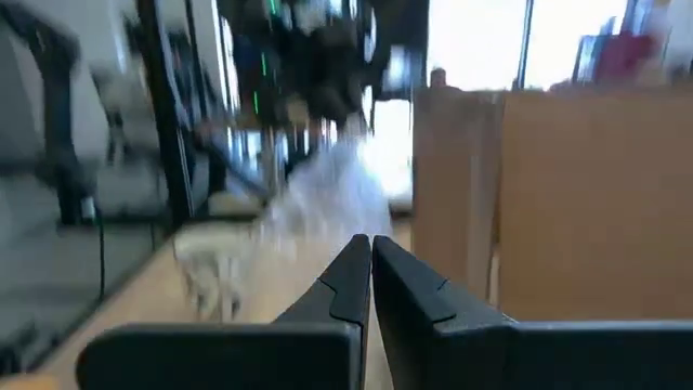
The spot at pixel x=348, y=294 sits 7 cm from the camera.
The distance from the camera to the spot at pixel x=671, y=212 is 20 cm.
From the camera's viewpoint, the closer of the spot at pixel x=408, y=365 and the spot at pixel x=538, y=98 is the spot at pixel x=408, y=365.
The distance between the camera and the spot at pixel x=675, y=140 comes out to 19 cm.
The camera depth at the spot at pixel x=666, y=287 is 22 cm.
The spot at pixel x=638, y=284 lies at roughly 22 cm from the camera.
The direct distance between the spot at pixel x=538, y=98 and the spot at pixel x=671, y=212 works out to 11 cm.
